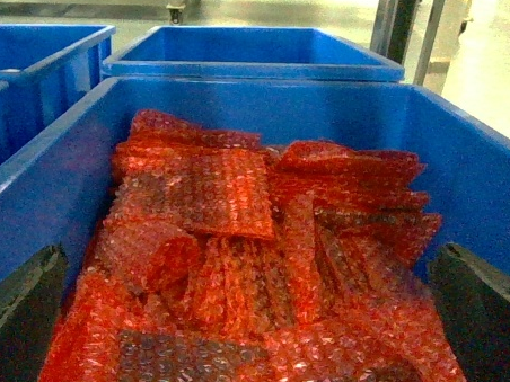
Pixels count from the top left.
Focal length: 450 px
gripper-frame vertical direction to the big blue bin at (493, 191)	down
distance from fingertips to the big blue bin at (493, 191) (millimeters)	309
